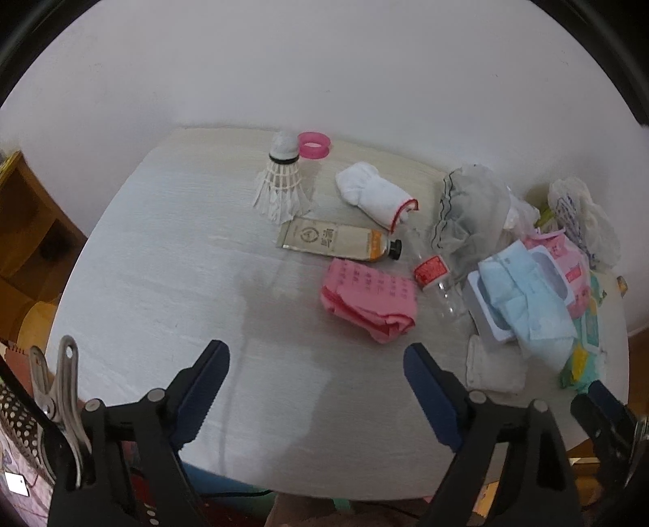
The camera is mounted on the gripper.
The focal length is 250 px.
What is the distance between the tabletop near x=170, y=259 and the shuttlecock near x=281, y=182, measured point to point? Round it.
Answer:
~12 centimetres
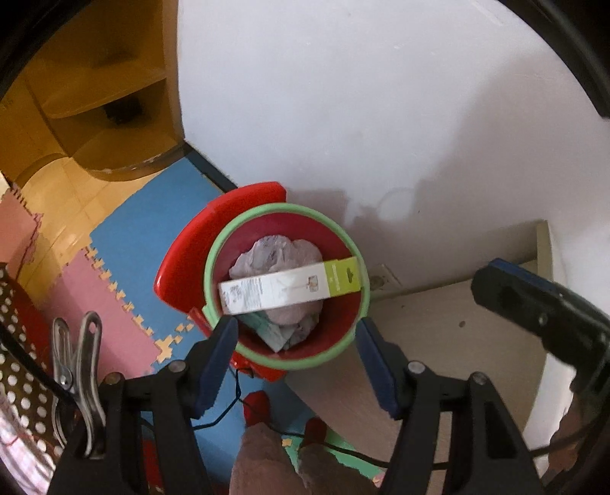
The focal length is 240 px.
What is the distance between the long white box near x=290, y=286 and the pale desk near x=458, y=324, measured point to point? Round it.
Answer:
~27 centimetres
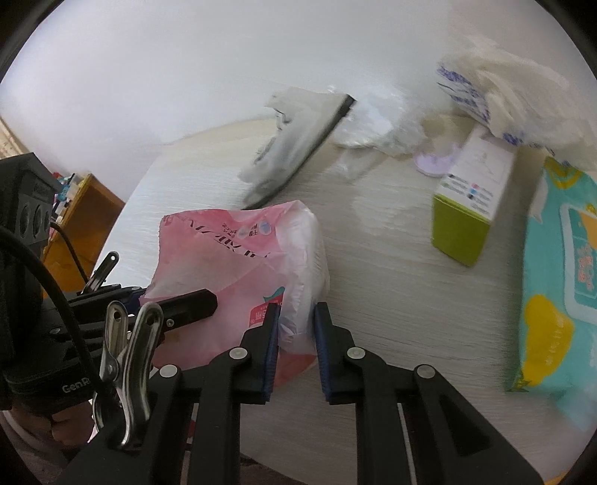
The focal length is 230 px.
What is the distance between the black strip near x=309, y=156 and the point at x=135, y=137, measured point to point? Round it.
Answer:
~54 centimetres
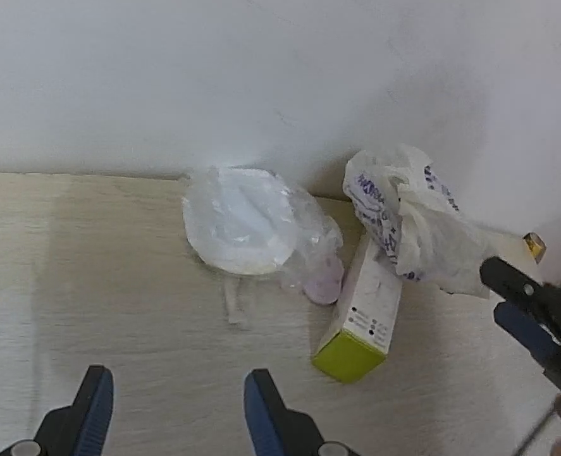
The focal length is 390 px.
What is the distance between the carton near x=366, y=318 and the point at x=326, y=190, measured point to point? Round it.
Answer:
~16 centimetres
